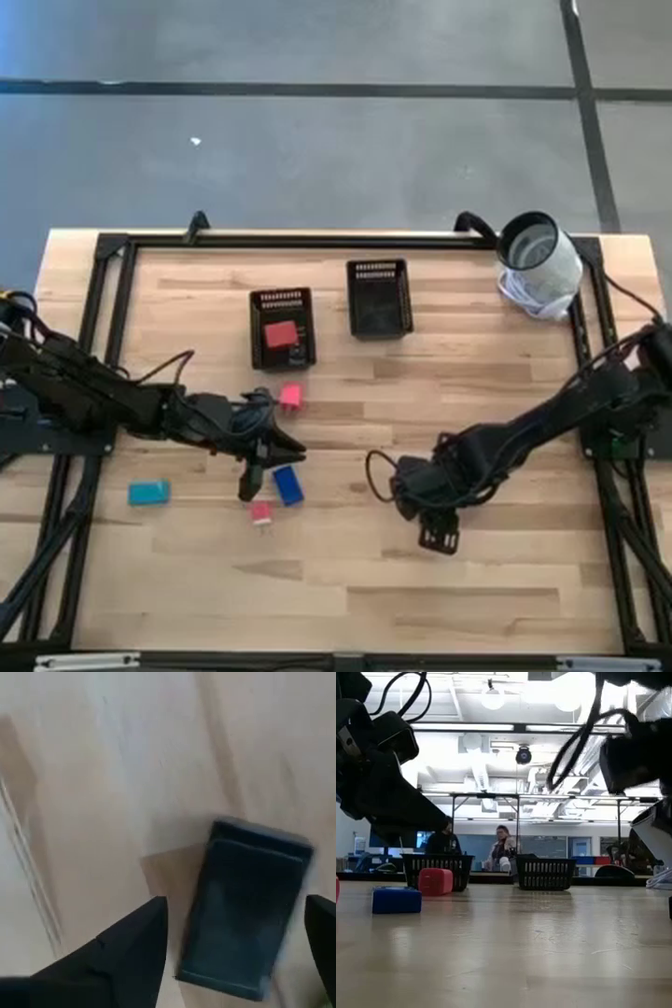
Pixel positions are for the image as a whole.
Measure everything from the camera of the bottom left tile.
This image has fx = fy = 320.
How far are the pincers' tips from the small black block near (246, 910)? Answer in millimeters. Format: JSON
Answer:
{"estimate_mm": 2}
